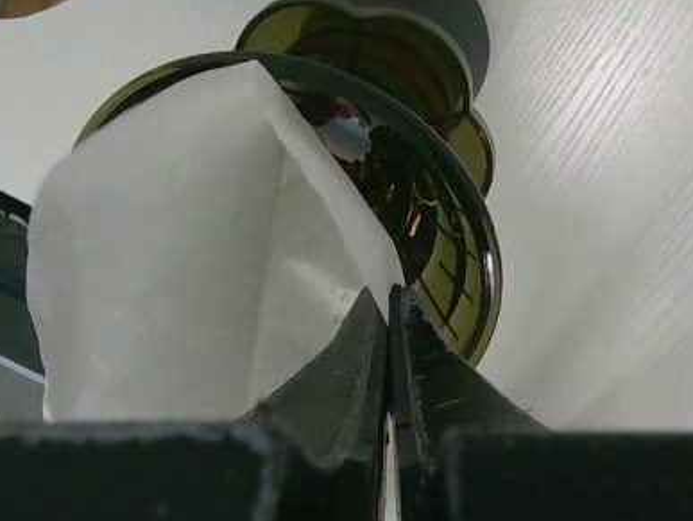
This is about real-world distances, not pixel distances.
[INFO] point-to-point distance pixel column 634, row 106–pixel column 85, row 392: 11 in.
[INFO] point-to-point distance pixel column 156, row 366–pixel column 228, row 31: 9 in.
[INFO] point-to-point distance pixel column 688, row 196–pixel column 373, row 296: 11 in.
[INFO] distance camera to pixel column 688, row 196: 14 in.
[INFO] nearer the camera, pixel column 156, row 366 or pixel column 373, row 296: Pixel column 373, row 296.
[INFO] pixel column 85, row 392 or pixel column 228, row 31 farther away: Pixel column 228, row 31.
